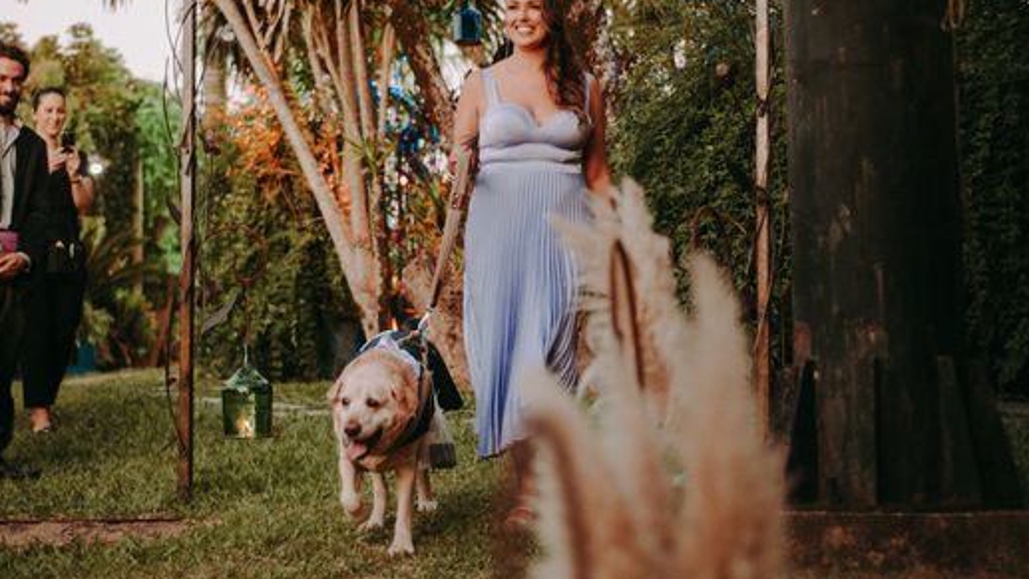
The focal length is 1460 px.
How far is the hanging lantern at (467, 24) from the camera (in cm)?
1190.6
